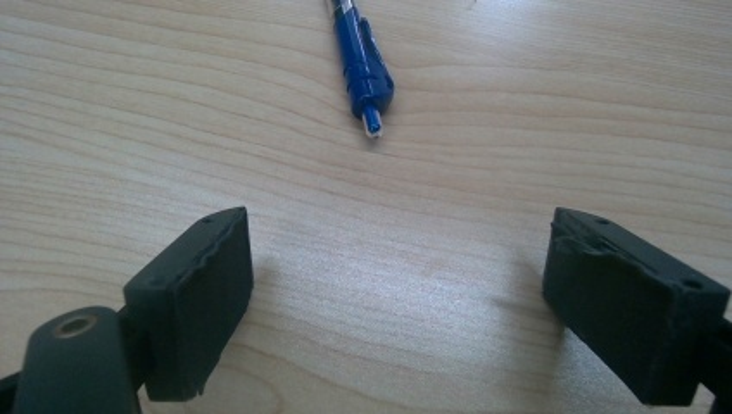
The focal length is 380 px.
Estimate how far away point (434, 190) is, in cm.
11.8
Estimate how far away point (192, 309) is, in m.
0.064
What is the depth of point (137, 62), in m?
0.146
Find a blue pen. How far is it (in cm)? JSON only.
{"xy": [370, 83], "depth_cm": 12.7}
